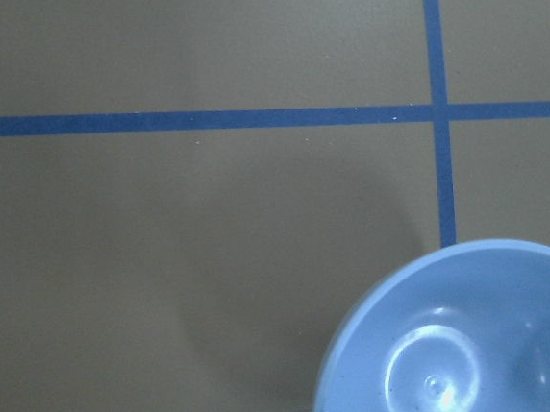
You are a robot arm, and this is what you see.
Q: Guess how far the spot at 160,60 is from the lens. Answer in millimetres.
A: 240 millimetres.
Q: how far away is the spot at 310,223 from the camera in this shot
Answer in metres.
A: 0.251 metres.
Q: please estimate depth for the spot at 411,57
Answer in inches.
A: 10.2 inches.
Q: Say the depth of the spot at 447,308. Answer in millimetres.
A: 209 millimetres.
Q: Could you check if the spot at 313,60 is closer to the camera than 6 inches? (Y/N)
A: N.
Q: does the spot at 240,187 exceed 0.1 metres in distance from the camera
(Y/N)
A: Y.
